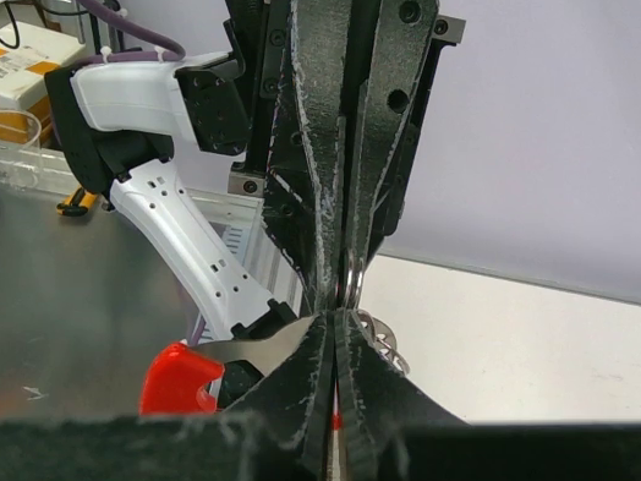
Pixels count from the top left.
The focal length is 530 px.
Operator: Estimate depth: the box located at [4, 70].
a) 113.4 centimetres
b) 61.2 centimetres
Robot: a)
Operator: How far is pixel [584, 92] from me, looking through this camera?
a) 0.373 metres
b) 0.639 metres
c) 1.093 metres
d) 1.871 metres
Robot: b)
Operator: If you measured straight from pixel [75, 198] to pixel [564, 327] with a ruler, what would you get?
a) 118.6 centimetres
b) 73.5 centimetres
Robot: b)
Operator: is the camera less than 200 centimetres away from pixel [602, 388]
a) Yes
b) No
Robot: a)
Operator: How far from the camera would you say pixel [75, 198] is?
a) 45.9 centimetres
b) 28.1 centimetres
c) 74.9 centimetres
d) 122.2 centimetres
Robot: c)
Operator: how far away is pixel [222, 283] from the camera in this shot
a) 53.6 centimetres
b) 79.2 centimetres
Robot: a)
